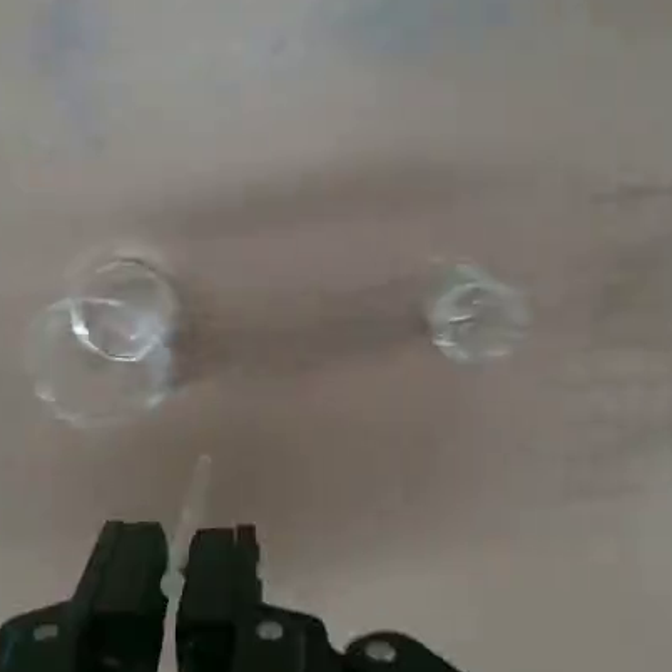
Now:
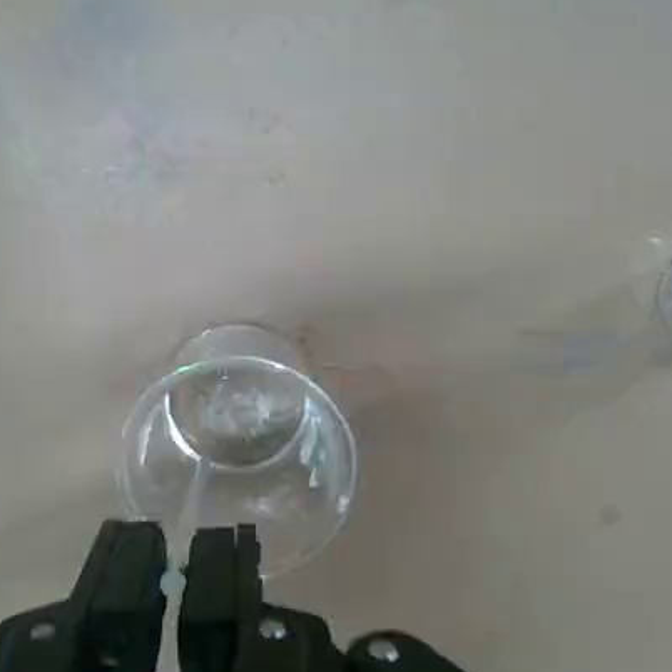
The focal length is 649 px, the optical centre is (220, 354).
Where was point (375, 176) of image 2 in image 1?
[241, 177]
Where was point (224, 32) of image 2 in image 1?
[150, 56]
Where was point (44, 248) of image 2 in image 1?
[5, 187]
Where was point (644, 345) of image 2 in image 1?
[406, 321]
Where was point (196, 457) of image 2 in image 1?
[94, 348]
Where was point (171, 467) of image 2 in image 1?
[77, 350]
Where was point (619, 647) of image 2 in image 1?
[359, 511]
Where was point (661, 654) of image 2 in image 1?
[385, 519]
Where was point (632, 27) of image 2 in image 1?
[431, 106]
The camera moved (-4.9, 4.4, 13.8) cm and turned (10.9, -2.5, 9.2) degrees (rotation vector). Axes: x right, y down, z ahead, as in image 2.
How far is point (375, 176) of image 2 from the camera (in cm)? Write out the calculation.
Match in image 1: (241, 177)
Lens distortion: small
With the camera's turn undone = (241, 177) rotated by (-10.9, 2.5, -9.2) degrees = (250, 301)
Parallax in x = 250 − 375 = -125 px
Pixels from centre = 250 − 220 = 30 px
Depth = (focal length × move right − pixels from centre × move ahead) / parallax = (649 × (-4.9) − 30 × 13.8) / (-125) = (-3180.1 − 414) / (-125) = -3594.1 / (-125) = 28.8 cm
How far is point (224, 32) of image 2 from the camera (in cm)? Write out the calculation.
Match in image 1: (150, 56)
Lens distortion: small
With the camera's turn undone = (150, 56) rotated by (-10.9, 2.5, -9.2) degrees = (148, 207)
Parallax in y = 207 − 32 = 175 px
Pixels from centre = 207 − 354 = -147 px
Depth = (focal length × move down − pixels from centre × move ahead) / parallax = (649 × 4.4 − (-147) × 13.8) / 175 = (2855.6 − (-2028.6)) / 175 = 4884.2 / 175 = 27.9 cm
